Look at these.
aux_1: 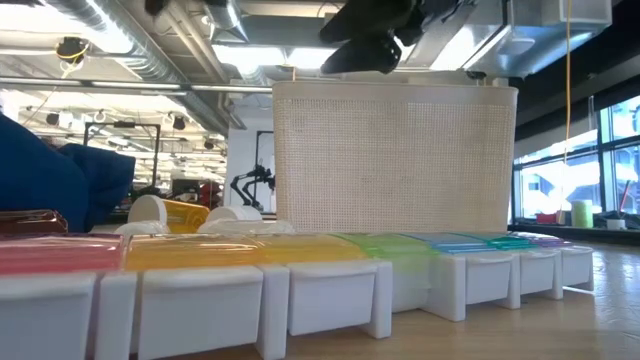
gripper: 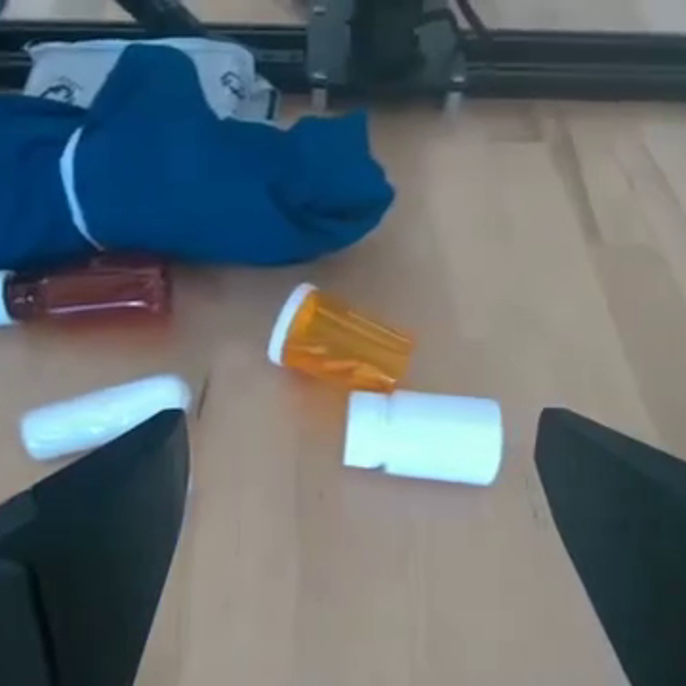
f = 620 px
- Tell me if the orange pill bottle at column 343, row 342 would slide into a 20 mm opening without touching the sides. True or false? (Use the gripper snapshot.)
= false
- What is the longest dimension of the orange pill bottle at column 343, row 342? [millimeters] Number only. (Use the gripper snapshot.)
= 72
